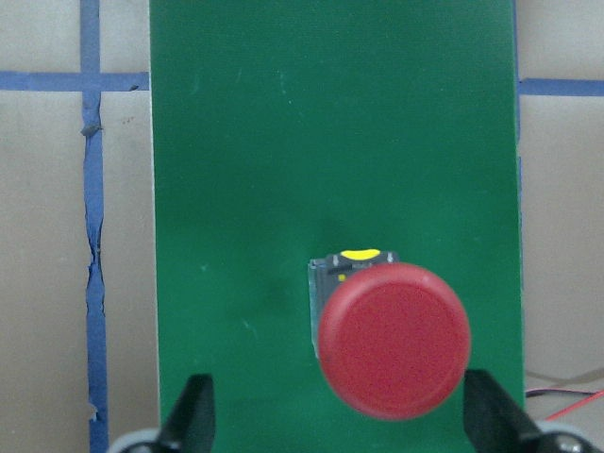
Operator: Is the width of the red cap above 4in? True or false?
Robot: false
